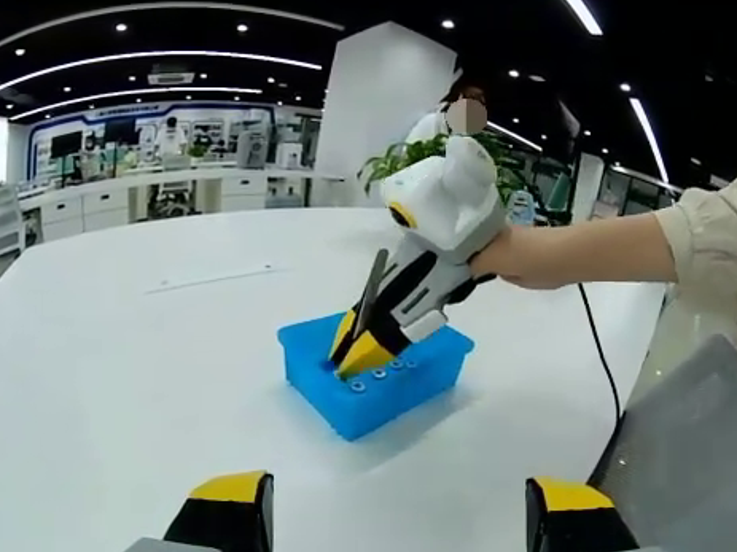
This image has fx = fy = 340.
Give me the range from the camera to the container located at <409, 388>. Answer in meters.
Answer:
0.275
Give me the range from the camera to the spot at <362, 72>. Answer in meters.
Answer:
2.874
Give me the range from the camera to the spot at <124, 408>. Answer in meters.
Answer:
0.238
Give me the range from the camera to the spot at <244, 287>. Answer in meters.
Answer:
0.519
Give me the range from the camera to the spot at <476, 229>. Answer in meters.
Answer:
0.221
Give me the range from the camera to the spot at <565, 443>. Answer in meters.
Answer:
0.260
